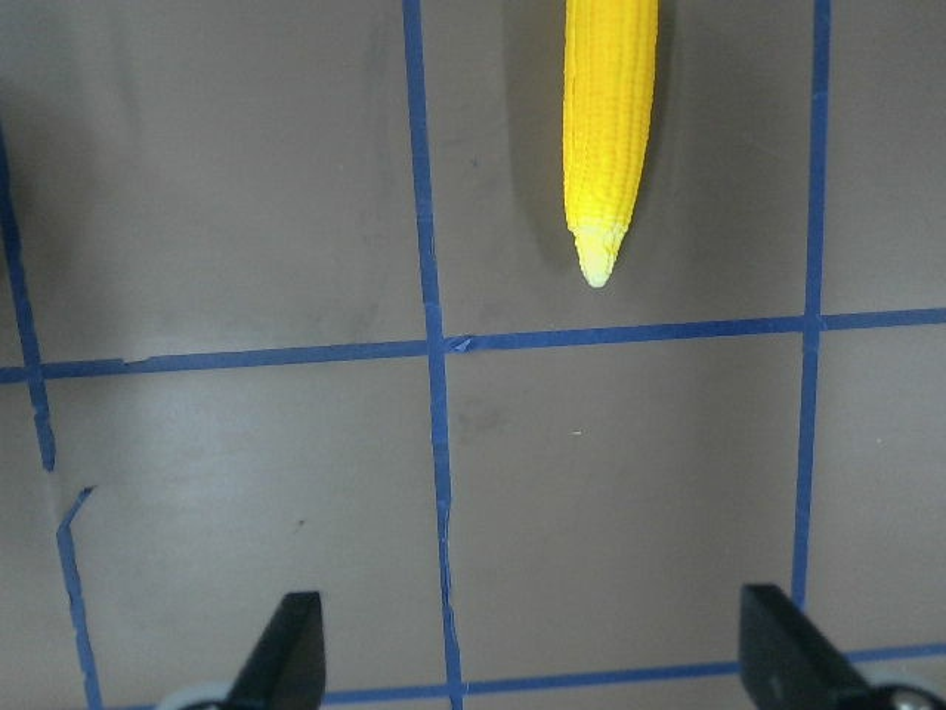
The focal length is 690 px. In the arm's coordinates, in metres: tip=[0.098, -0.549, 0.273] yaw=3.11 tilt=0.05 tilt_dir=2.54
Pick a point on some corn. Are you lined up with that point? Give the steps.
Corn: at (609, 33)
Spot straight below the gripper: (478, 391)
Error right in the picture ≈ 0.070 m
Error up in the picture ≈ 0.197 m
Picture right, in the arm's axes = (cos(yaw), sin(yaw)) = (cos(3.11), sin(3.11)) = (-1.000, 0.032)
Picture up, in the arm's axes = (-sin(yaw), cos(yaw)) = (-0.032, -1.000)
Move = error right × picture right + error up × picture up = 0.070 × (-1.000, 0.032) + 0.197 × (-0.032, -1.000) = (-0.076, -0.195) m
New position = tip + move = (0.098, -0.549) + (-0.076, -0.195) = (0.022, -0.744) m
Distance to move = √((-0.076)² + (-0.195)²) = 0.209 m
Lined up (within 0.02 m)? 0.209 ≥ 0.02, so no
